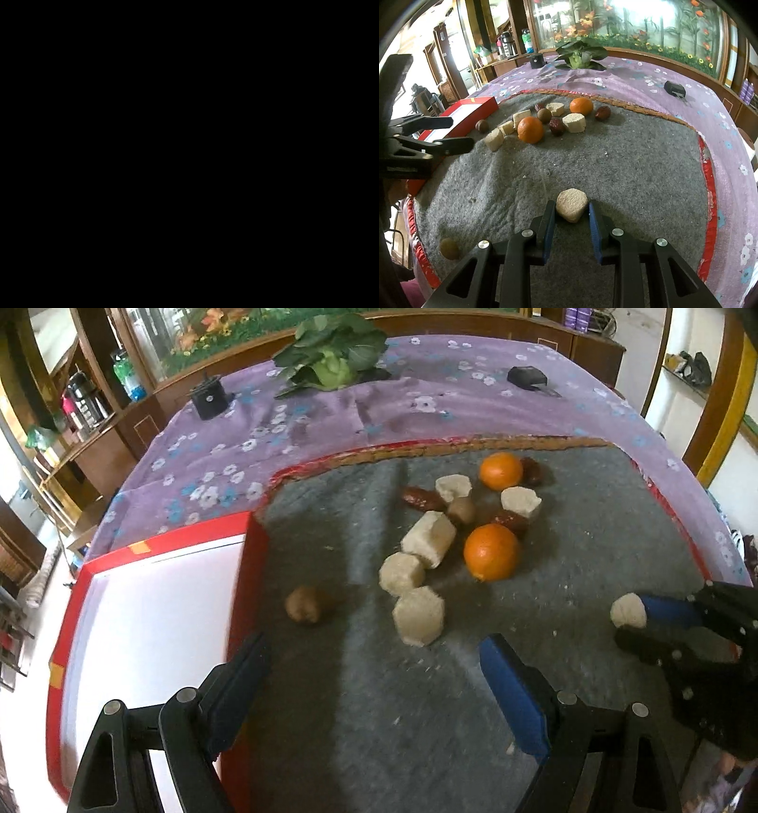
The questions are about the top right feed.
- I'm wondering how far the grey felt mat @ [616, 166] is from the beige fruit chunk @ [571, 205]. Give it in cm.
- Looks like 6.8 cm.
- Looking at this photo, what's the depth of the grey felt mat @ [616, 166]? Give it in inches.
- Approximately 5.9 in.
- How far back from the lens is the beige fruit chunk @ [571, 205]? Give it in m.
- That's 0.116 m.
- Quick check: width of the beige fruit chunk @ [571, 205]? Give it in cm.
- 2.5 cm or so.
